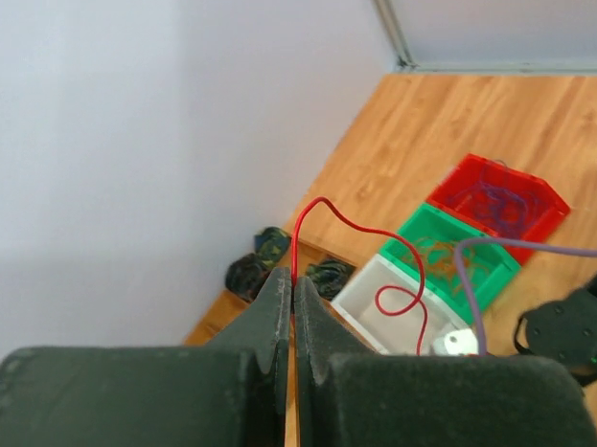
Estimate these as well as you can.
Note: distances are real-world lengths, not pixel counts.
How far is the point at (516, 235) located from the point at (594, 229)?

11.2 cm.

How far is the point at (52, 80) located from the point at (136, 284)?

36.4 cm.

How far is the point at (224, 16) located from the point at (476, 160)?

51.3 cm.

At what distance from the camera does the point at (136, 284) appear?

75.5 cm.

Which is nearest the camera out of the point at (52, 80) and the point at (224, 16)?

The point at (52, 80).

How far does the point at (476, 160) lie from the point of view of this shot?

71.1 cm.

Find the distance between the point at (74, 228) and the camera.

65.4 cm.

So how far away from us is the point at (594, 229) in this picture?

63.2 cm.

